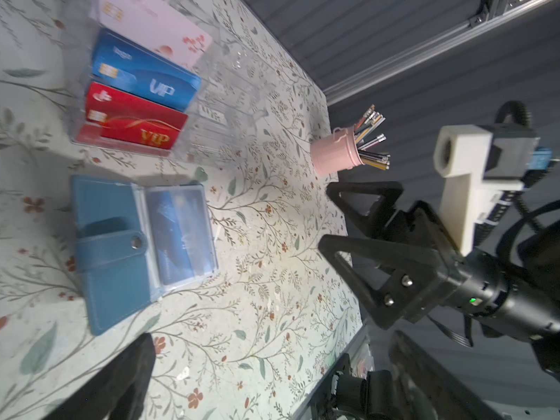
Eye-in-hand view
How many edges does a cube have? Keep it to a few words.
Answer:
Twelve edges
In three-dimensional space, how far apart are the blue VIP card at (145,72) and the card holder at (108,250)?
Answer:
It comes to 0.141 meters.
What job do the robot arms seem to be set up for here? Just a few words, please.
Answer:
Sorting or putting away cards
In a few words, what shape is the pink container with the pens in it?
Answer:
Roughly cylindrical, like a cup
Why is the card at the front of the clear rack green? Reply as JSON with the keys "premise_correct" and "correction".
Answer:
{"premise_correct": false, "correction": "The card at the front of the clear rack is red, not green."}
